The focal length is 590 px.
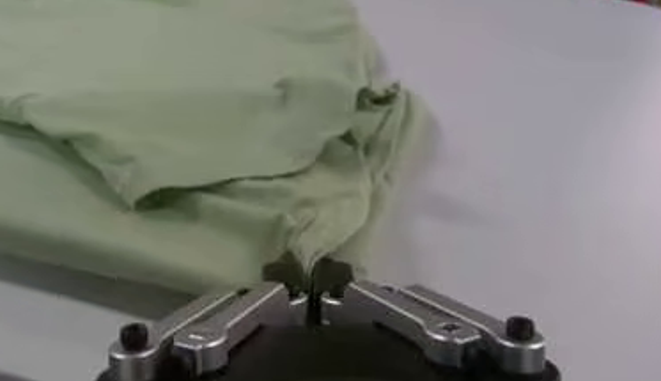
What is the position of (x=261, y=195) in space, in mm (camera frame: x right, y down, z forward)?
(-33, 2, 274)

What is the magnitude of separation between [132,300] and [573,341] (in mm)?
186

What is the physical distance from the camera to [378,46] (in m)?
0.446

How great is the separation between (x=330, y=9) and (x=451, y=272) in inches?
10.82

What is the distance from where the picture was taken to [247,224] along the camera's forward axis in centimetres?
26.2

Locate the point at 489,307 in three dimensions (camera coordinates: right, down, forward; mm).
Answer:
(69, 50, 266)

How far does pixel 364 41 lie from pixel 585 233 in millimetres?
212

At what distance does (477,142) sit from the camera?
36.8 centimetres

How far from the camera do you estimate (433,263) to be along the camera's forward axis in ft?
0.917

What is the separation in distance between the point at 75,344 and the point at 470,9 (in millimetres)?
454

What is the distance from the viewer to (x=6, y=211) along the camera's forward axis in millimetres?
245

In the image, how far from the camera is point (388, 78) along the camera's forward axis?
41.1 cm

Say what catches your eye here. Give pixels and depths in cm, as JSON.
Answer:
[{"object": "cloth", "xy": [77, 80], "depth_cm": 33.2}]

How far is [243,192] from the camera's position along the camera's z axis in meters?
0.273

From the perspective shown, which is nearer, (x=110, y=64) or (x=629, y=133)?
(x=110, y=64)

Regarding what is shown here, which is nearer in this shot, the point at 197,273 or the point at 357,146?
the point at 197,273

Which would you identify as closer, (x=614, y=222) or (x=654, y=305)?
(x=654, y=305)

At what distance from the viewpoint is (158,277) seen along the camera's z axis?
9.65 inches
